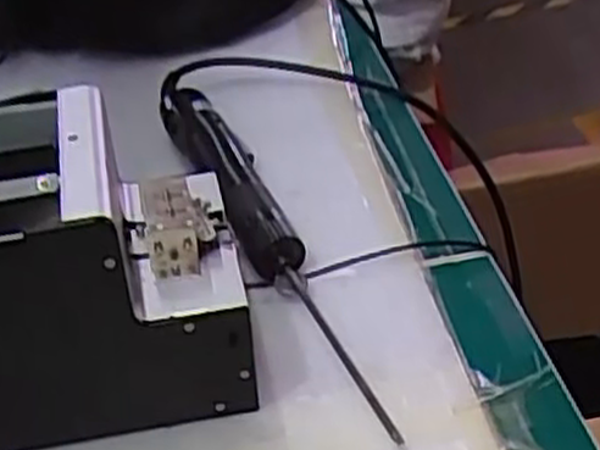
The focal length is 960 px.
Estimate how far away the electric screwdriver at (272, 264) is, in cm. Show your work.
Edge pixels: (175, 89), (400, 446)
True size across the line of sight ~ 26.5 cm
Apparent size = sqrt((400 - 175)**2 + (446 - 89)**2) = 422 px
Distance = focal length * true size / apparent size = 960 * 26.5 / 422 = 60.3 cm
